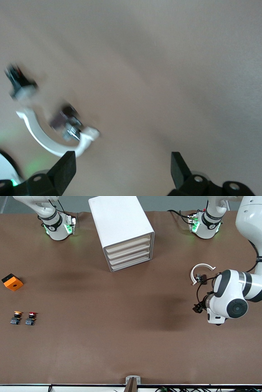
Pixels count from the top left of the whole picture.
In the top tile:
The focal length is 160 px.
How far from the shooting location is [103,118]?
323 millimetres

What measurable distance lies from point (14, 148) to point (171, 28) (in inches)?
21.24

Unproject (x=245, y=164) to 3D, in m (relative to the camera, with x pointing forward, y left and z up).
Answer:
(0.264, -0.190, -0.111)

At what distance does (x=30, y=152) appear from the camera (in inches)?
18.20

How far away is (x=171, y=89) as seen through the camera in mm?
254

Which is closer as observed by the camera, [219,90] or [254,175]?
[219,90]

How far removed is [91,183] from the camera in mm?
428

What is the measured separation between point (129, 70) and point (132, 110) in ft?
0.242

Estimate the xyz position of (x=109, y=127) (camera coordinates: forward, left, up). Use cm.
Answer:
(32.8, 4.3, -6.1)

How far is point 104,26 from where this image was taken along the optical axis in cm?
25.0

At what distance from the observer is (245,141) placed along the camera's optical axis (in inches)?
9.79

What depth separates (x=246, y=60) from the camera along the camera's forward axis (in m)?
0.206

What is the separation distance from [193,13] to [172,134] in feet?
0.626

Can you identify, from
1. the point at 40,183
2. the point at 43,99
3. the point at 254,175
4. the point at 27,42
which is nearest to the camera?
the point at 40,183

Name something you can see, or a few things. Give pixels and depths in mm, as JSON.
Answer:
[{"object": "white curved bracket", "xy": [44, 137], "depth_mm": 398}]

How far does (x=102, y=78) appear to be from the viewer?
0.944 feet

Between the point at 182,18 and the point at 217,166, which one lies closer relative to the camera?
the point at 182,18

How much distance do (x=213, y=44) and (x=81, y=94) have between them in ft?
0.785
